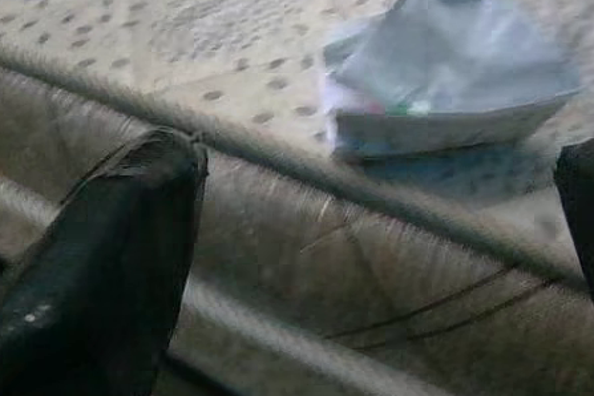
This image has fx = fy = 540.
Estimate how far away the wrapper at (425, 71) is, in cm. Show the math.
Real size ≈ 5.6 cm
Endpoints: (379, 15), (485, 143)
Apparent size = √((485 − 379)² + (143 − 15)²) = 166 px
Distance = focal length × real size / apparent size = 540 × 5.6 / 166 = 18.2 cm
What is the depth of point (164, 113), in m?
0.21
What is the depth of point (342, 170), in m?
0.18
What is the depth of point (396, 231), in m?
0.17
